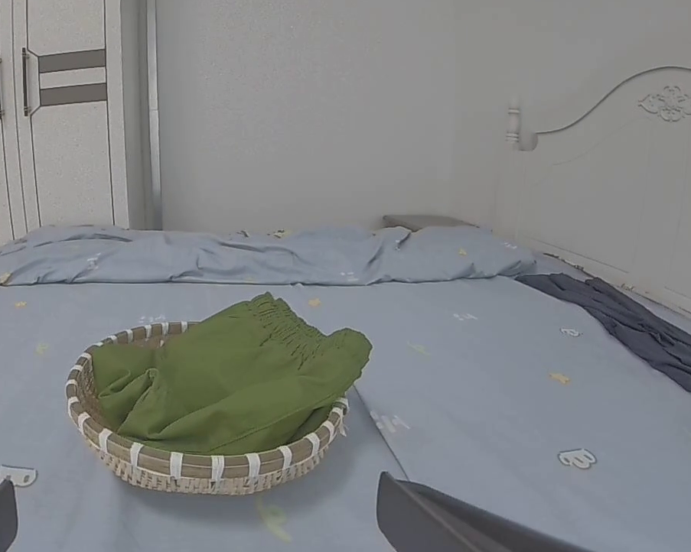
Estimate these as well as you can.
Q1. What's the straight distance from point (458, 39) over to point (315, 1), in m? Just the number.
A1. 0.774

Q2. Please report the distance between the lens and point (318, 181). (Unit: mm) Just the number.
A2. 1979

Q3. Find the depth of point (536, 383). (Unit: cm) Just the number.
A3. 59.6

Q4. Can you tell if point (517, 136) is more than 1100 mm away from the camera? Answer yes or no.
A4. yes

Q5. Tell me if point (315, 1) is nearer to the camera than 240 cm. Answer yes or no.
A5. yes

